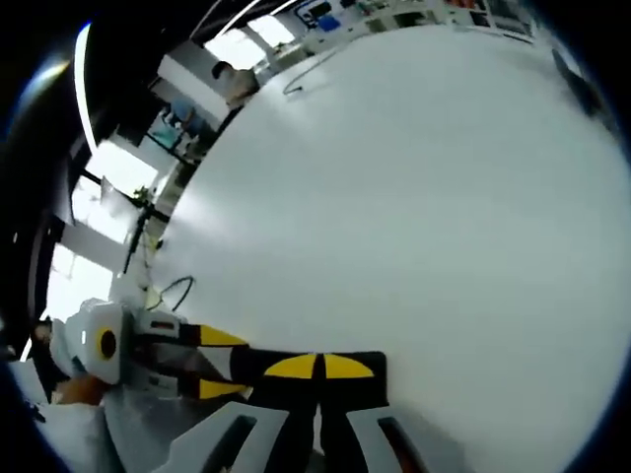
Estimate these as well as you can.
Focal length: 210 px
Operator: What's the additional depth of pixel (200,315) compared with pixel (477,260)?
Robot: 15.1 centimeters.
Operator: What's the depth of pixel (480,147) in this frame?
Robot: 13.2 centimeters.
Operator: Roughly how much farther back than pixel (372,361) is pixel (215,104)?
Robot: 267.3 centimeters.
